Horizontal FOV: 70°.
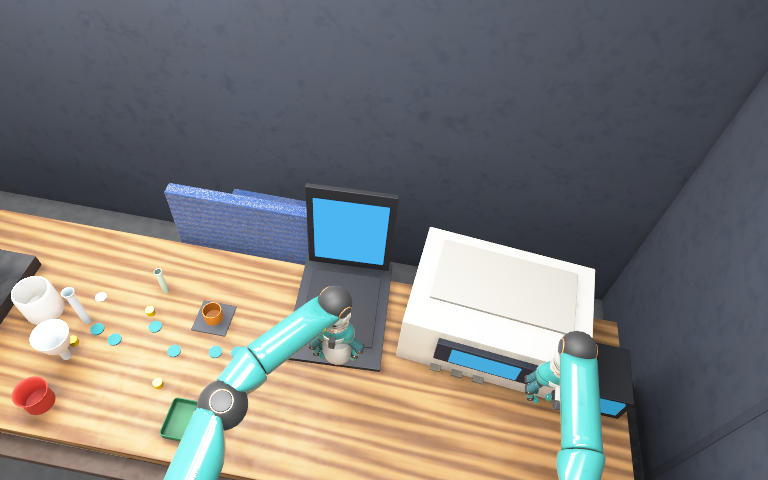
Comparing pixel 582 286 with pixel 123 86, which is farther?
pixel 123 86

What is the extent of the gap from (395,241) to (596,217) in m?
0.89

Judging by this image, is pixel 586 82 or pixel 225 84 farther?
pixel 225 84

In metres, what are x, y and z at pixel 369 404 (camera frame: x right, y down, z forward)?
(-0.039, 0.437, 1.469)

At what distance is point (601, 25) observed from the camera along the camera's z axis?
163.7cm

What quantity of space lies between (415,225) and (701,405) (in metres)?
1.28

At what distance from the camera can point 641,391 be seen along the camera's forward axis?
209.8 cm

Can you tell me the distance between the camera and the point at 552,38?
1694 millimetres

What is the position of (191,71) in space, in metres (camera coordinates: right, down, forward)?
(-0.705, -0.617, 2.024)

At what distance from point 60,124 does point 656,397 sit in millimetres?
2612

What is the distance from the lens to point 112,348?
4.961 ft

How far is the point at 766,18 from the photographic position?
154.4cm

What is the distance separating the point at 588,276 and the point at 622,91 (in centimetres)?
66.9

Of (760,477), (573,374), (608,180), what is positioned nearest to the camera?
(573,374)

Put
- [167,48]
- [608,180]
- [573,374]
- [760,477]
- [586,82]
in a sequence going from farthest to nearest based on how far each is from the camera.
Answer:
1. [608,180]
2. [167,48]
3. [586,82]
4. [760,477]
5. [573,374]

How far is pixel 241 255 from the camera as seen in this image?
1735 mm

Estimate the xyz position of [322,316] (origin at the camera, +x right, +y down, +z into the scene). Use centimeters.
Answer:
(-12.6, 15.6, 113.0)

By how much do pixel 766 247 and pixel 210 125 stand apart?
1.94 meters

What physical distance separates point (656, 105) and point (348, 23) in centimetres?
103.9

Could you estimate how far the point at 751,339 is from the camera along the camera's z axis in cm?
151.1

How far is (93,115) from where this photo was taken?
2.29m

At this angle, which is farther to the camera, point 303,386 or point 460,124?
point 460,124

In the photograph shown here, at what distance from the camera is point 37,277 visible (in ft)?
4.98
